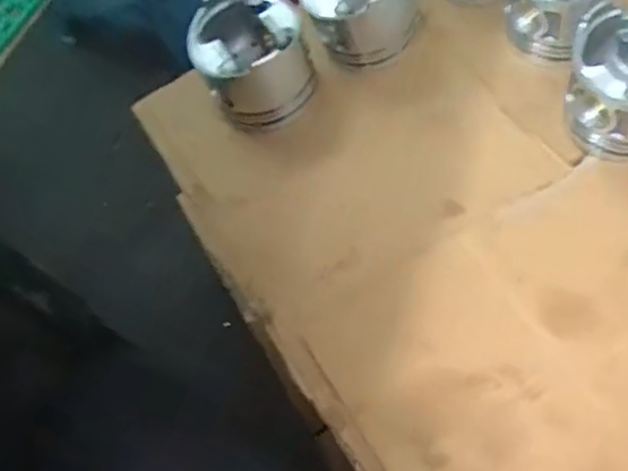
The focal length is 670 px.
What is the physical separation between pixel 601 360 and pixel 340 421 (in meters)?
0.217

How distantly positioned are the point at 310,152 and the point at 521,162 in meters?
0.207

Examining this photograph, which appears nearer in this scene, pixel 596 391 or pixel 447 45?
pixel 596 391

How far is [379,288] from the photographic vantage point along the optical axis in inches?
22.36

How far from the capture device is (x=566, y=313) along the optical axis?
549mm

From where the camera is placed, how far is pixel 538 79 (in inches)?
25.76

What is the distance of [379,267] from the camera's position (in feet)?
1.923

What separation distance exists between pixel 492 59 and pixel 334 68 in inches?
6.46

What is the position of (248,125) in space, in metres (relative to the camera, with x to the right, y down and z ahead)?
(-0.065, -0.110, 0.675)

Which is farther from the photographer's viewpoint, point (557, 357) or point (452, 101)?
point (452, 101)

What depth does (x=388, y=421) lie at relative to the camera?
20.91 inches

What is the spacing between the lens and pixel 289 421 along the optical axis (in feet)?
3.417

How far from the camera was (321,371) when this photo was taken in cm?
56.3

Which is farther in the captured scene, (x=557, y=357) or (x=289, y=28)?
(x=289, y=28)

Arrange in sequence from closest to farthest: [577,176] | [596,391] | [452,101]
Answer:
[596,391] < [577,176] < [452,101]

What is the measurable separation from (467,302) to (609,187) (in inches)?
6.71

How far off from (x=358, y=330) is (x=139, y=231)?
592 millimetres

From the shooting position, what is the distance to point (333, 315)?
56.9cm

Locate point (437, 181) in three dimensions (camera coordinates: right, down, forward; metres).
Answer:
(0.120, -0.052, 0.644)

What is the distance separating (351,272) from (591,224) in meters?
0.215

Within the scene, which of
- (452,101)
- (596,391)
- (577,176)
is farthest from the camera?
(452,101)

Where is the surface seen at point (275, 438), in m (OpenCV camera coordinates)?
(-0.058, 0.311, 1.041)

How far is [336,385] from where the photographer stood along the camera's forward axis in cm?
55.3
